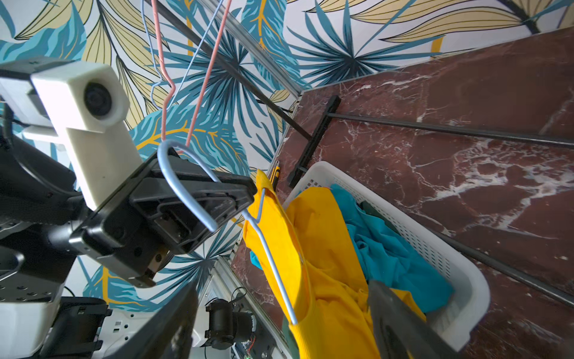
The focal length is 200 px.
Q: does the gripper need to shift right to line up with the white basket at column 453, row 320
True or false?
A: true
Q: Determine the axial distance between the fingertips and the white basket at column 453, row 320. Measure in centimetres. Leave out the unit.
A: 7.9
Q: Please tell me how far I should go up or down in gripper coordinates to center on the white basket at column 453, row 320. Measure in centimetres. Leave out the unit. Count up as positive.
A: -15.6
